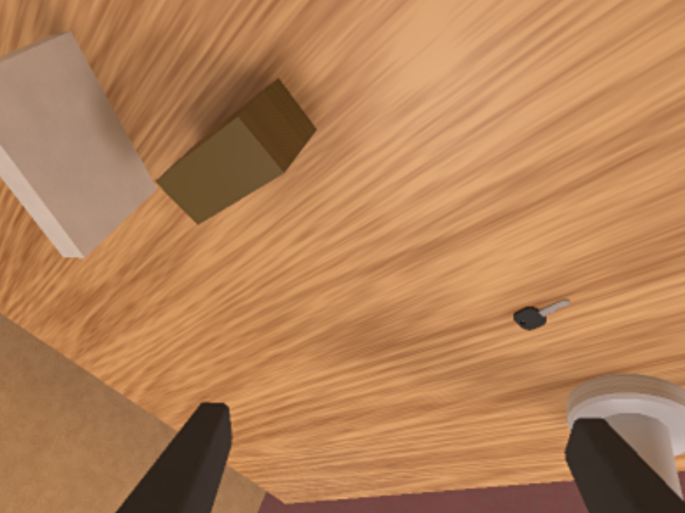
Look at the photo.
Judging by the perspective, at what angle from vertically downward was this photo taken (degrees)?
45 degrees

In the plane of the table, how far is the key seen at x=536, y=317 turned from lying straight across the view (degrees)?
53 degrees

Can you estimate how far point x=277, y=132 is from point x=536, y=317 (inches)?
8.5 inches

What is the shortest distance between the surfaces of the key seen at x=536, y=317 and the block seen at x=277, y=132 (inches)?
7.4 inches

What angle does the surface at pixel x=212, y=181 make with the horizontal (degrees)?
0 degrees

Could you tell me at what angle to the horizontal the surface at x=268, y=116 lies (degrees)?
90 degrees

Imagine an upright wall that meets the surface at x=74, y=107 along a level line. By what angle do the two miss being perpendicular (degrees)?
90 degrees

